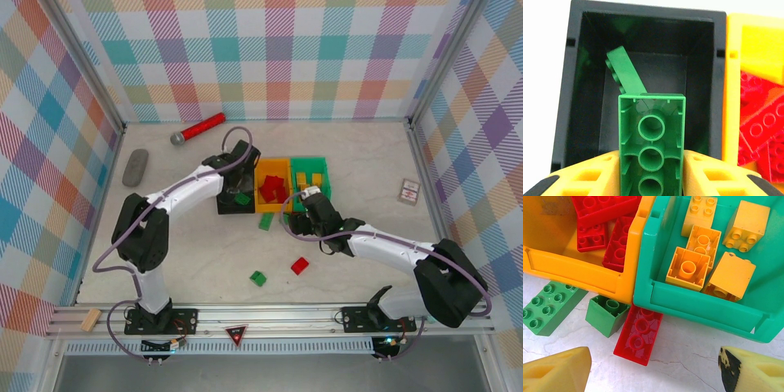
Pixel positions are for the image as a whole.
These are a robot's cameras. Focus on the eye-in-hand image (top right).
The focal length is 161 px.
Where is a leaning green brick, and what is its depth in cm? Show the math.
Position in the image: (625, 73)
Endpoints: (614, 79), (635, 68)
Apparent size = √((635 − 614)² + (79 − 68)²) = 24 px
Physical size ≈ 2.3 cm
Distance = focal length × physical size / apparent size = 161 × 2.3 / 24 = 15.4 cm
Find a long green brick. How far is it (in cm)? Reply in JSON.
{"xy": [651, 135], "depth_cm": 8.5}
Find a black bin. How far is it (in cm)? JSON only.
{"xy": [645, 8], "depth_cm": 12.0}
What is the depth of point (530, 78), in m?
0.19
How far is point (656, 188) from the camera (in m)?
0.09
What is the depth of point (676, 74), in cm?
19.4
